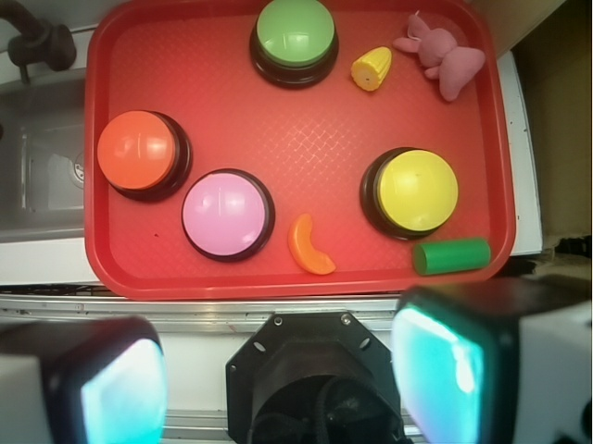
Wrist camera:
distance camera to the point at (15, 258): 288 millimetres.
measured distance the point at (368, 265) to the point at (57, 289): 307 millimetres.
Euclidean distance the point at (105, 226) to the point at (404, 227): 277 millimetres.
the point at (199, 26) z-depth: 300 millimetres.
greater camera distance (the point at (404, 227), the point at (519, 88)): The point at (519, 88).
